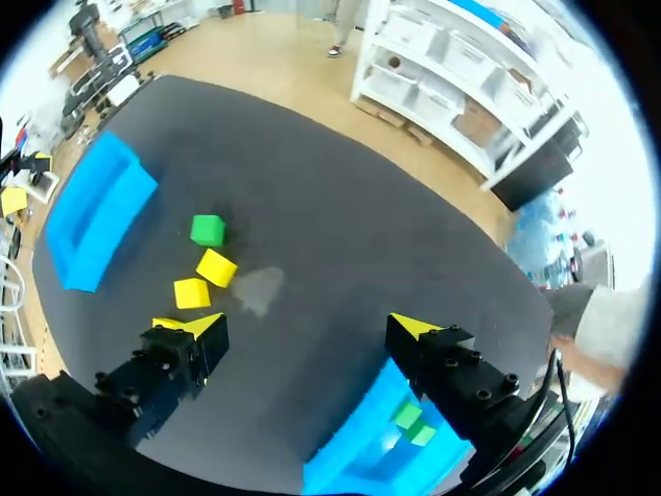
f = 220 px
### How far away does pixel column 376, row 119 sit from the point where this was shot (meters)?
about 1.242 m

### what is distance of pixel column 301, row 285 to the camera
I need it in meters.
about 0.243 m

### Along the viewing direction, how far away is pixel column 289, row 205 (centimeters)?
about 26.6 cm

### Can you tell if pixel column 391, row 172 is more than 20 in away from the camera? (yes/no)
no

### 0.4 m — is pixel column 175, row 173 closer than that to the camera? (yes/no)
yes

